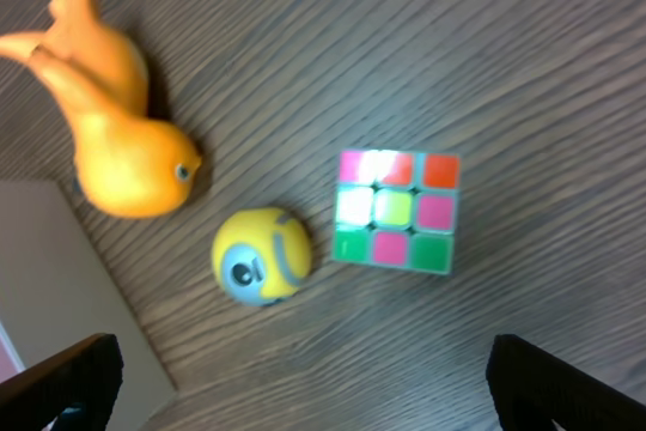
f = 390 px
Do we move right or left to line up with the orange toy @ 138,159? Left.
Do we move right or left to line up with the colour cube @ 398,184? Right.
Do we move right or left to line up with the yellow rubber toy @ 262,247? Left.
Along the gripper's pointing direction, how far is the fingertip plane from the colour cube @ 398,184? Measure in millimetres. 98mm.
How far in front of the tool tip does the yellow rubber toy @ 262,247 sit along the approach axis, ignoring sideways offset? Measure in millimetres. 106mm.
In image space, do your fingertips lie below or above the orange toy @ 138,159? Below.
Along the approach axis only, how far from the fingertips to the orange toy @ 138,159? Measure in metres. 0.141m.
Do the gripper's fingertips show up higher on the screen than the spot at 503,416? Yes.
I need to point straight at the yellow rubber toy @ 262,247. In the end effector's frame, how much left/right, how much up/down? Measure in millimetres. 19mm left, 29mm down.
